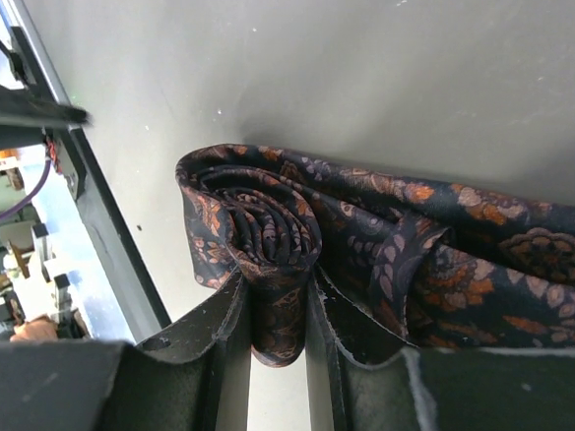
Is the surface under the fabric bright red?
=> No, it's pale grey
How much distance separates the camera from the spot at pixel (101, 31) in centimetres? Roughly is fine. Tell me briefly.
=> Approximately 26 cm.
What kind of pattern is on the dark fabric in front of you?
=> A leafy, paisley-like print
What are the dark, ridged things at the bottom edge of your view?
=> They are the fingers of your gripper.
Which would the camera see as farther away: the spot at pixel (539, 84) or the spot at (261, 221)? Tell me briefly.
=> Farther: the spot at (261, 221)
Is it the case that the spot at pixel (388, 255) lies farther from the camera than the spot at pixel (167, 351)?
=> Yep.
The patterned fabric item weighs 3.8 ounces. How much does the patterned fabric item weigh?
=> 3.8 ounces
If you measured straight from the spot at pixel (539, 84) to the spot at (468, 241) with a ruler, what would you get in centimetres? Roughly is fine. Tell me briefly.
=> Close to 4 cm.
